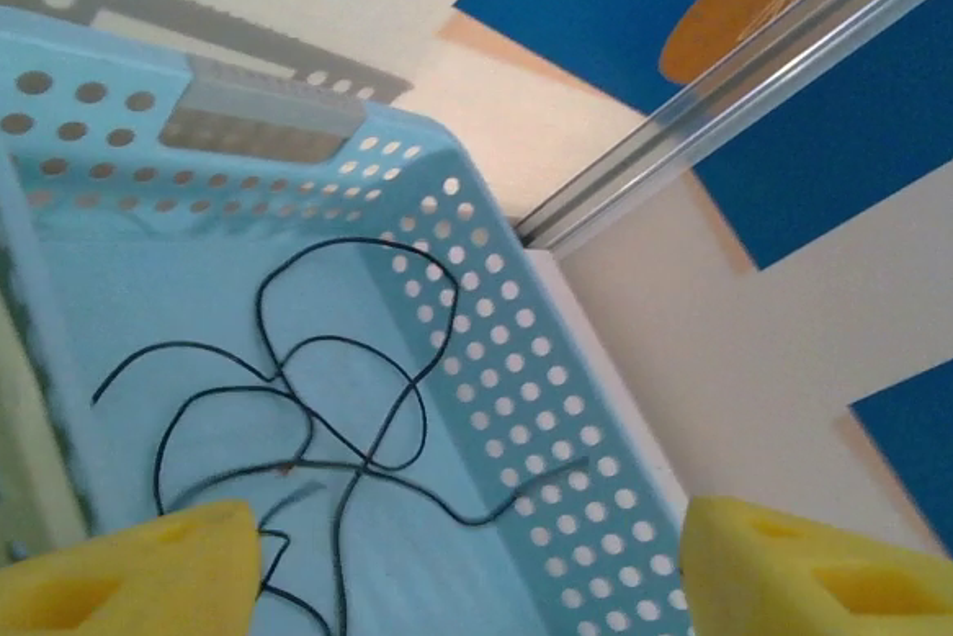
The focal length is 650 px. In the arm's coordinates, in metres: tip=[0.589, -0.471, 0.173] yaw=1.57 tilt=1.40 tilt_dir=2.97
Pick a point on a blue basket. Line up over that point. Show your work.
Blue basket: at (540, 375)
Going straight down, the gripper lands: below the image
Offset right in the image ≈ 0.114 m
Offset up in the image ≈ 0.151 m
Image right, in the arm's axes = (cos(yaw), sin(yaw)) = (cos(1.57), sin(1.57)) = (0.001, 1.000)
Image up, in the arm's axes = (-sin(yaw), cos(yaw)) = (-1.000, 0.001)
Move = offset right × image right + offset up × image up = 0.114 × (0.001, 1.000) + 0.151 × (-1.000, 0.001) = (-0.151, 0.114) m
Goal = tip + move = (0.589, -0.471) + (-0.151, 0.114) = (0.438, -0.357) m
Length of the move = √((-0.151)² + 0.114²) = 0.189 m
Lined up already (within 0.02 m)? 0.189 ≥ 0.02, so no
